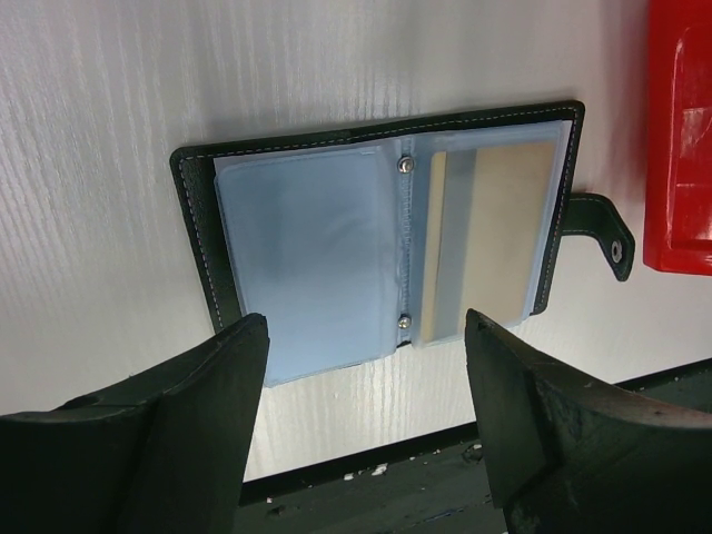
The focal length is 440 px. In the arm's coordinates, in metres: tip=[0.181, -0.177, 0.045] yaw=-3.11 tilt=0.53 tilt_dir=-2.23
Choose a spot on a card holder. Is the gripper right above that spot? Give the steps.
Card holder: pixel (362, 236)
Spot straight below the gripper: (342, 288)
Offset right in the image ≈ 0.009 m
Offset up in the image ≈ 0.021 m
Image right, in the arm's axes = (cos(yaw), sin(yaw)) = (cos(-3.11), sin(-3.11)) = (-1.000, -0.032)
Image up, in the arm's axes = (-sin(yaw), cos(yaw)) = (0.032, -1.000)
Move = offset right × image right + offset up × image up = 0.009 × (-1.000, -0.032) + 0.021 × (0.032, -1.000) = (-0.008, -0.021) m
Target = tip + move = (0.181, -0.177) + (-0.008, -0.021) = (0.173, -0.198) m
Distance to move = √((-0.008)² + (-0.021)²) = 0.022 m
Lined up (within 0.02 m)? 0.022 ≥ 0.02, so no
